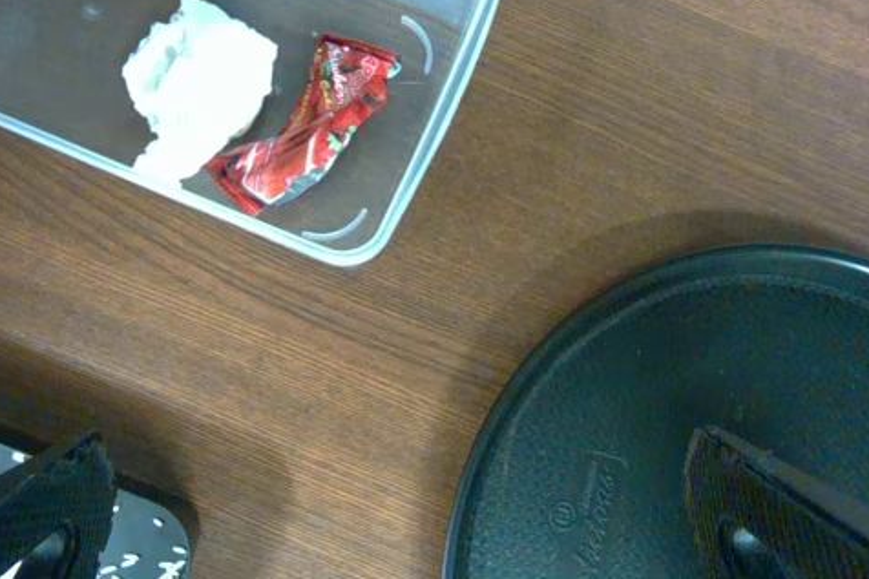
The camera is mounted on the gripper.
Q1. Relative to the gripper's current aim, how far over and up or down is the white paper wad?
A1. Left 106 millimeters; up 18 millimeters

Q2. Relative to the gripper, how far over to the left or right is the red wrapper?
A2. Left 50 millimeters

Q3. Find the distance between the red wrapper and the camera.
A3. 306 millimeters

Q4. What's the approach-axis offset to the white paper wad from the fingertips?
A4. 245 millimeters

